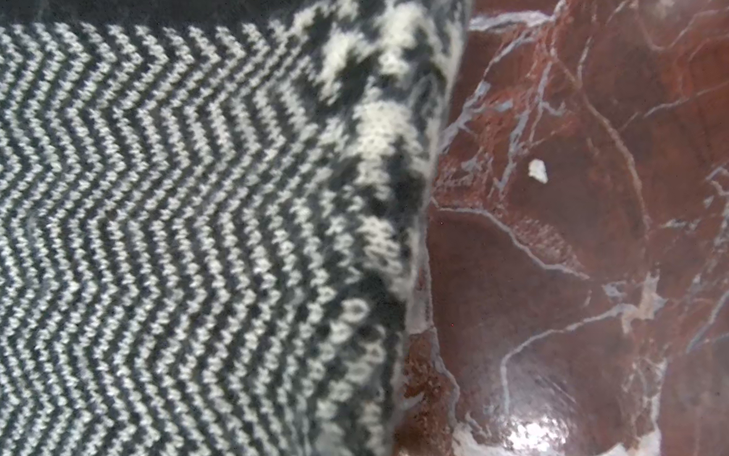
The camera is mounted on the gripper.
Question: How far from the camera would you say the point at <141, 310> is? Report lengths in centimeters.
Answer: 13.9 cm from the camera.

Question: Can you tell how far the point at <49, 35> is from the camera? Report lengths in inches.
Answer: Roughly 6.1 in.

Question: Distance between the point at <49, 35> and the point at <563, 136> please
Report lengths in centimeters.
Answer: Just about 18.8 cm.

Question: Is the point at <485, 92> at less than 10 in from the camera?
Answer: Yes

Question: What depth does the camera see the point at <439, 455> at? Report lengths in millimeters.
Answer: Somewhere near 142 mm.

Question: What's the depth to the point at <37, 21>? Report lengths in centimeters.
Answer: Depth: 15.6 cm.

